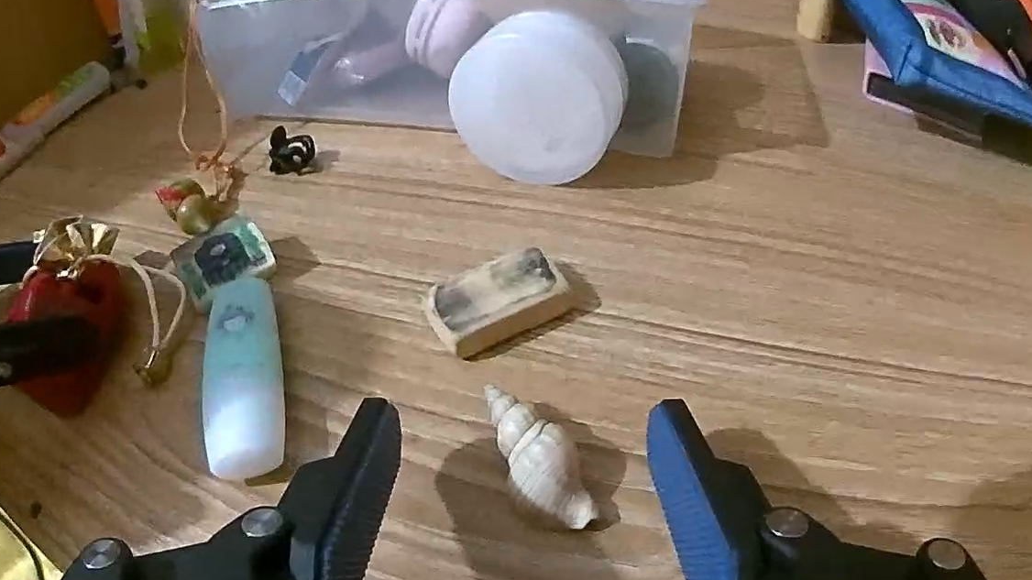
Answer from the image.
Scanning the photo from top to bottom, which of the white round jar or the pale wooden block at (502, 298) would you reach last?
the pale wooden block
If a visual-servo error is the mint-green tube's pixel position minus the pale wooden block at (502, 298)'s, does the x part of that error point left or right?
left
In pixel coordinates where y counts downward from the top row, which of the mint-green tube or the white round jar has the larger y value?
the mint-green tube
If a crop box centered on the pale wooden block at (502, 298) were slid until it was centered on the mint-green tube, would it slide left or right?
left
